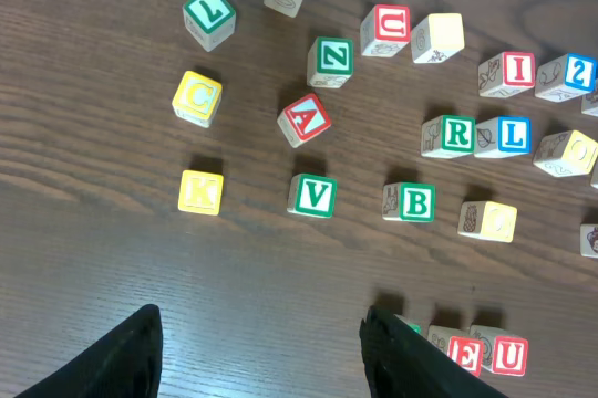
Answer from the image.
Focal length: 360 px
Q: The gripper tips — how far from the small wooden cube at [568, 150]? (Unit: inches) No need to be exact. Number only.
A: 14
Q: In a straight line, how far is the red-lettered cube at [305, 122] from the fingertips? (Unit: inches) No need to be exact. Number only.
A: 8
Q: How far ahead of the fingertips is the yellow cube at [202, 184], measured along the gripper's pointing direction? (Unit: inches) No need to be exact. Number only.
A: 7
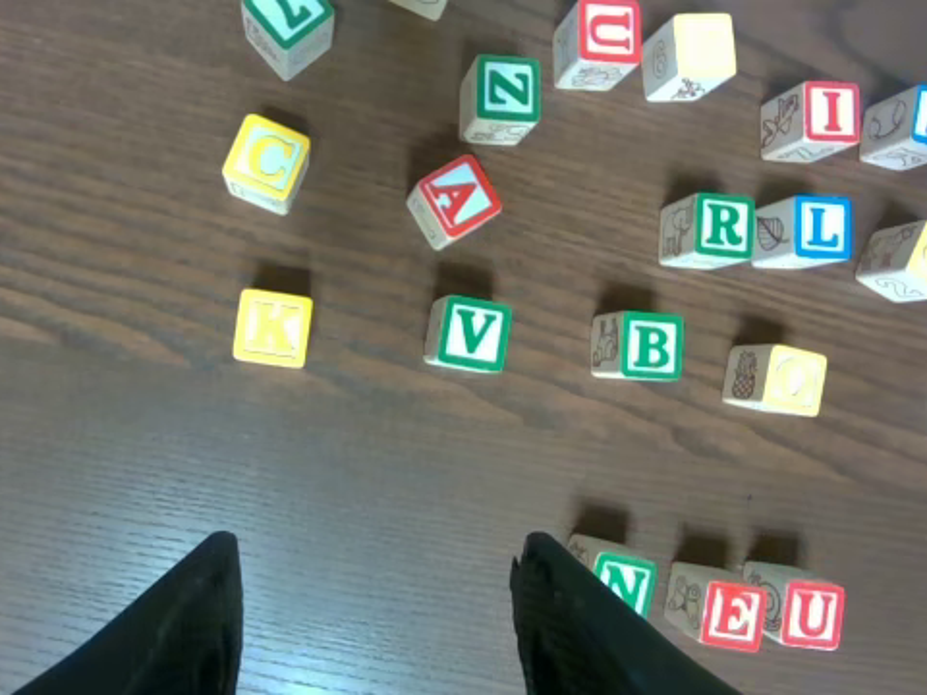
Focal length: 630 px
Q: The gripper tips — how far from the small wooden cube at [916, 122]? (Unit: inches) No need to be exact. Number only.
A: 15
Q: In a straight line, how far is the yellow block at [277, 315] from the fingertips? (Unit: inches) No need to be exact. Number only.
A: 7
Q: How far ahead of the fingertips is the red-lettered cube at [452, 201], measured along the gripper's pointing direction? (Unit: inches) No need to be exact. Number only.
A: 8
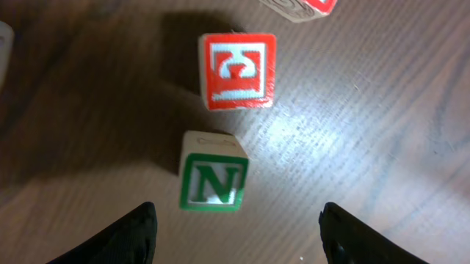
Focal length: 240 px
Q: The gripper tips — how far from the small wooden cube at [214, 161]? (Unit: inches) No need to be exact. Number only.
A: 1
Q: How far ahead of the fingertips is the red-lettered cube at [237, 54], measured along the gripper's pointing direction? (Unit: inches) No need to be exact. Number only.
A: 1
